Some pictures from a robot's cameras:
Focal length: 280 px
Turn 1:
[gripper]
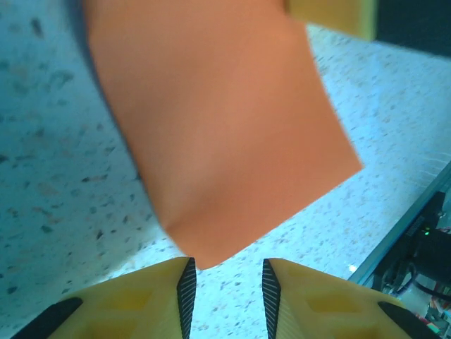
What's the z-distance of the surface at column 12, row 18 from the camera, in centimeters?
6
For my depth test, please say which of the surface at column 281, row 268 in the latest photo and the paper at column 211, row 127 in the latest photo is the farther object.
paper at column 211, row 127 in the latest photo
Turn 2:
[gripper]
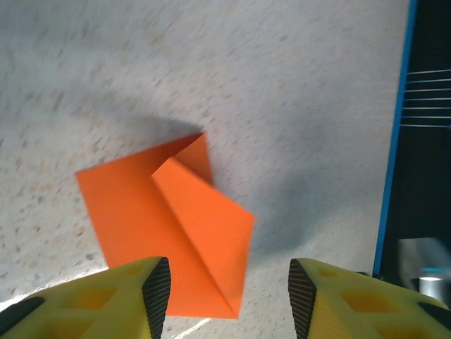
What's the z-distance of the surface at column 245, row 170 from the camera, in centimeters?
25
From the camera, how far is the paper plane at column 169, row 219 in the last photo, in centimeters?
20
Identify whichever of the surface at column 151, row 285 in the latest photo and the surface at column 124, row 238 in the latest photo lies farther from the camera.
surface at column 124, row 238 in the latest photo
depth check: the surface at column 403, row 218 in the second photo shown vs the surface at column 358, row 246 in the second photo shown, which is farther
surface at column 403, row 218 in the second photo shown
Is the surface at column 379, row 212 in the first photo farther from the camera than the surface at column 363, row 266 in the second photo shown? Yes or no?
no
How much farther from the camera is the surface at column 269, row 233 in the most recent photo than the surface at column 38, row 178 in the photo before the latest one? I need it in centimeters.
22
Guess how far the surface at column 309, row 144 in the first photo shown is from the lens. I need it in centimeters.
14
